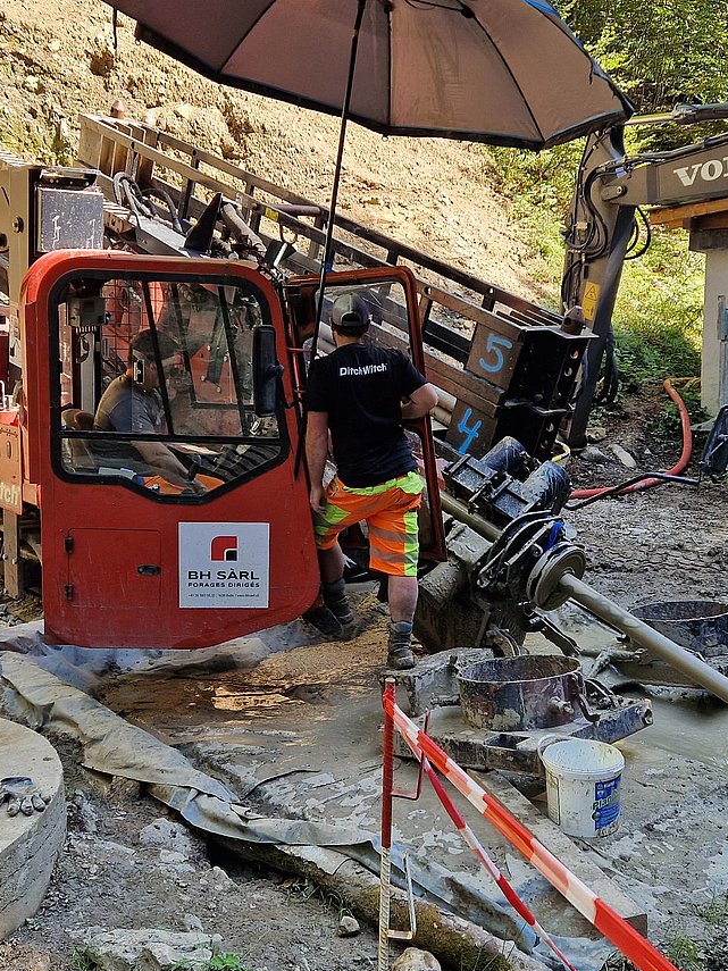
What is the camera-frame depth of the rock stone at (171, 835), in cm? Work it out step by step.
Edges: (140, 830), (205, 846)
Actual size parallel to the image plane ≈ 25.1 cm
Apparent size = √((205 - 140)² + (846 - 830)²) = 67 px
Focal length ≈ 1150 px
Distance from the camera = focal length × actual size / apparent size = 1150 × 25.1 / 67 = 430.8 cm
